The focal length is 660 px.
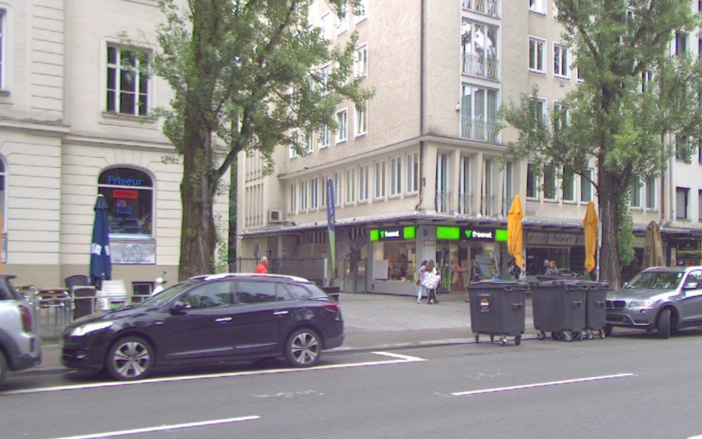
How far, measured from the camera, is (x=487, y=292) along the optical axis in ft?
46.3

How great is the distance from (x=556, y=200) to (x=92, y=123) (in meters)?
21.3

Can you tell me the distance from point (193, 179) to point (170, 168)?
26.2ft

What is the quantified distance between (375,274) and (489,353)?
1961 centimetres

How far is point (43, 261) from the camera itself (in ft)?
64.1

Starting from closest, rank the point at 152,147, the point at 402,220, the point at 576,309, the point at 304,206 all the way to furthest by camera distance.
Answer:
1. the point at 576,309
2. the point at 152,147
3. the point at 402,220
4. the point at 304,206

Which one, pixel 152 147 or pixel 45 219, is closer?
pixel 45 219

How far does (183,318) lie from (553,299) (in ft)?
29.1

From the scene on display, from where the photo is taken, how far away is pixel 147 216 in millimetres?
23461

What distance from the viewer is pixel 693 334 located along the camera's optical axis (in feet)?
47.9

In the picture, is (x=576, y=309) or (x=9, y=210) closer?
(x=576, y=309)

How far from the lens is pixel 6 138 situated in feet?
63.2

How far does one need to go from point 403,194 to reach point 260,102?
15.3 metres

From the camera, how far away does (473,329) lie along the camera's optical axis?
574 inches

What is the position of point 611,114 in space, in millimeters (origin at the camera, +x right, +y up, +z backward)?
(8365, 3232, -21472)

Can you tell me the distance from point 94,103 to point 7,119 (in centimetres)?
319

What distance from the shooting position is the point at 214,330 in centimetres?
999

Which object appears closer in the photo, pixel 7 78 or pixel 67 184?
pixel 7 78

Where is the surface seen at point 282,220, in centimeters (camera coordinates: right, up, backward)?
(-393, -10, -3838)

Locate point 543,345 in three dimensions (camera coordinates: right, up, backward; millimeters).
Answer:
(3748, -2369, -12840)

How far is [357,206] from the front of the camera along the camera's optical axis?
107 ft

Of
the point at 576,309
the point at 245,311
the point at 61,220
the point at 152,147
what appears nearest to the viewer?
the point at 245,311

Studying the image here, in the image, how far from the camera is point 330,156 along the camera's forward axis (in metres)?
34.4
